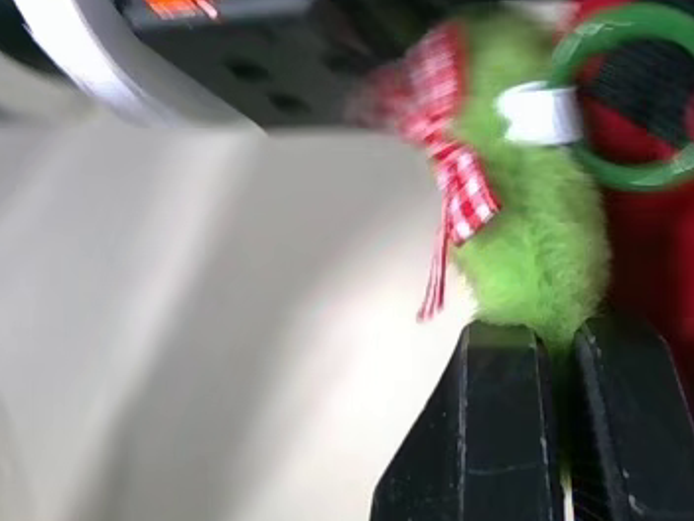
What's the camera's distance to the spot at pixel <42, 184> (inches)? 14.7 in.
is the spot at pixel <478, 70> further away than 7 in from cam Nope.
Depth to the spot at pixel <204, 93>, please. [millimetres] 131 mm.
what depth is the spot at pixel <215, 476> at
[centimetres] 21.8 cm.
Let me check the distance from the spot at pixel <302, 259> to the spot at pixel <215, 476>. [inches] 2.6 in.
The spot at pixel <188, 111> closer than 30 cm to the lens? Yep.
